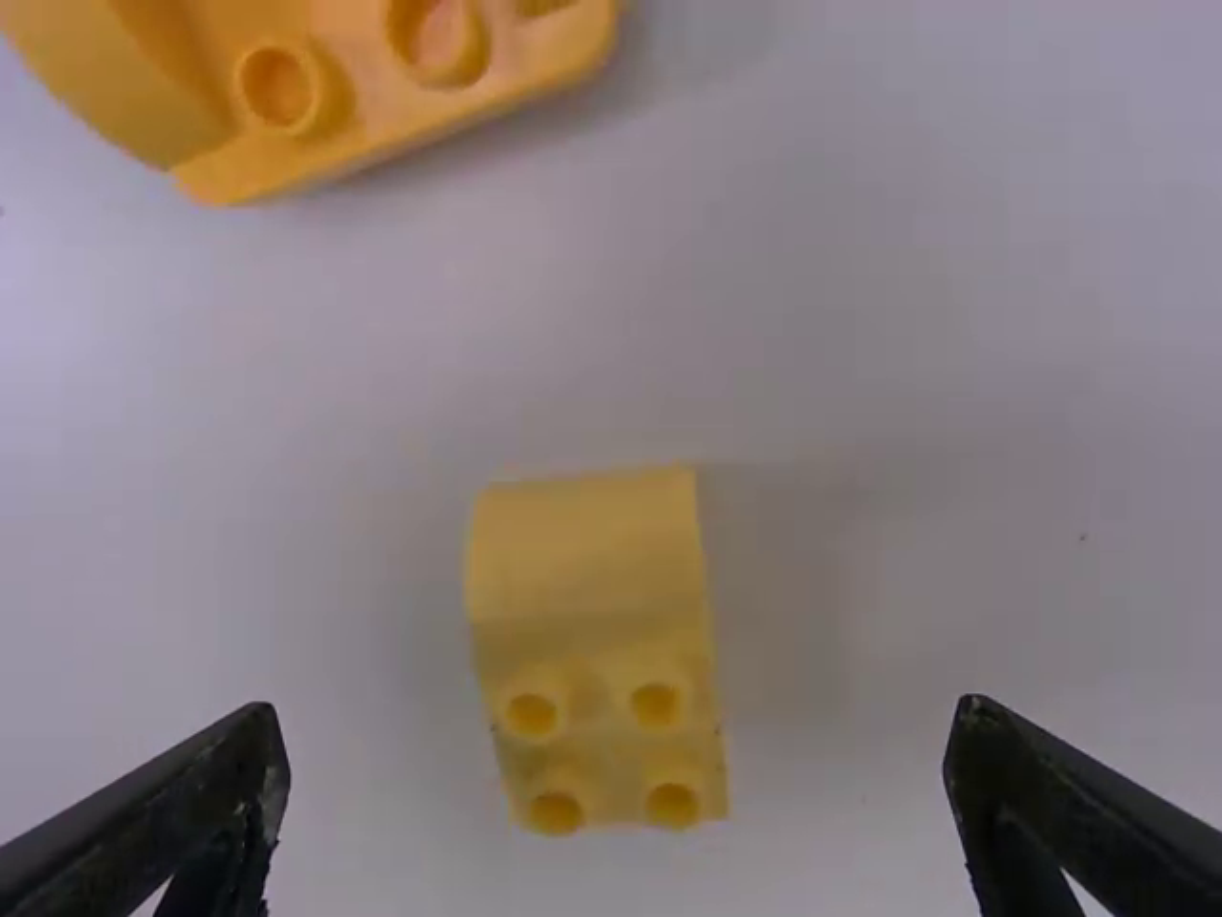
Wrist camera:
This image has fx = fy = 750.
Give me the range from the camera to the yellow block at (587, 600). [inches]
In camera coordinates, the yellow block at (587, 600) has a depth of 3.8 in.
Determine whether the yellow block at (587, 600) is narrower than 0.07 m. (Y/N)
Y
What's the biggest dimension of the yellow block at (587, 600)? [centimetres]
The longest measurement of the yellow block at (587, 600) is around 4.7 cm.
